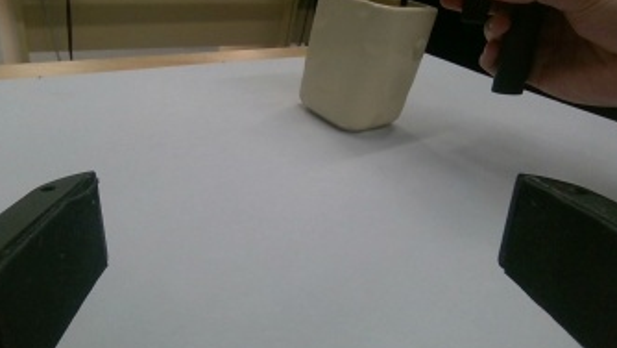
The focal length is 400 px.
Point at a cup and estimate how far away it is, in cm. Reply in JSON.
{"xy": [370, 32], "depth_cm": 30.8}
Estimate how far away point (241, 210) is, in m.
0.24
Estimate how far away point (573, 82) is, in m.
0.30
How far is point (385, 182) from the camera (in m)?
0.30
